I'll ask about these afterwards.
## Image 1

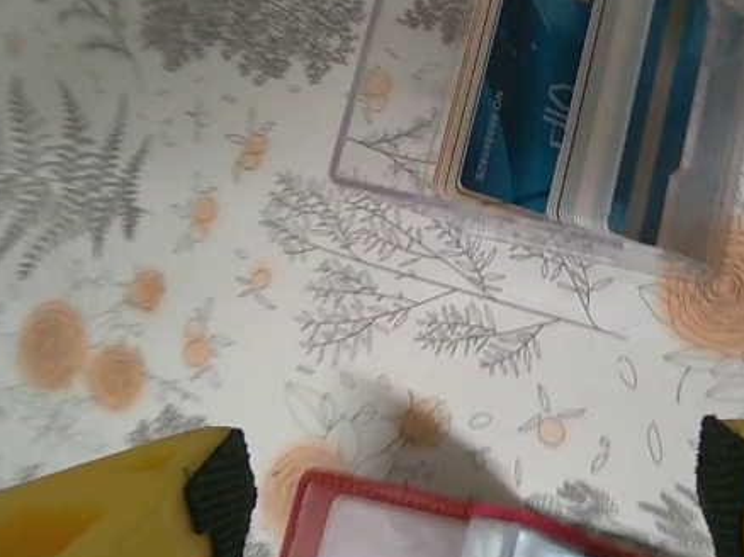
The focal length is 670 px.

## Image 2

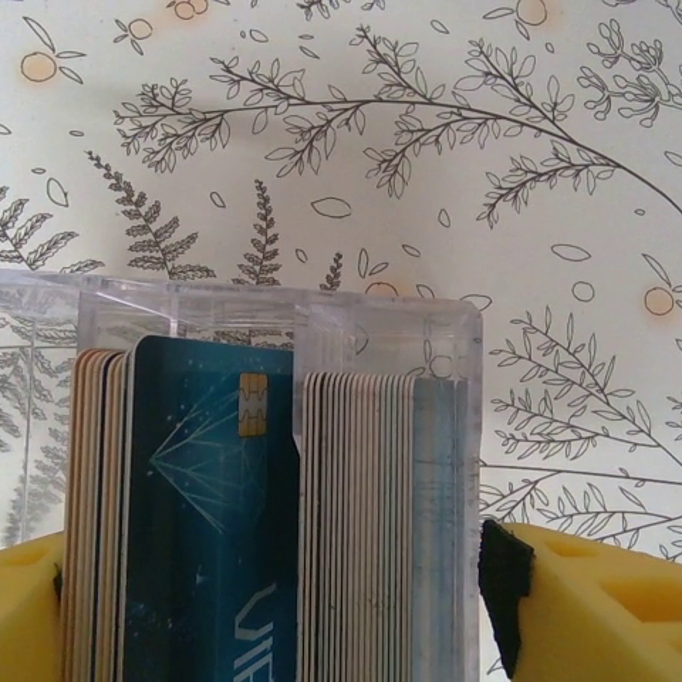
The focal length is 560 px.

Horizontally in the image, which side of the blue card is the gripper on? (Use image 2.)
right

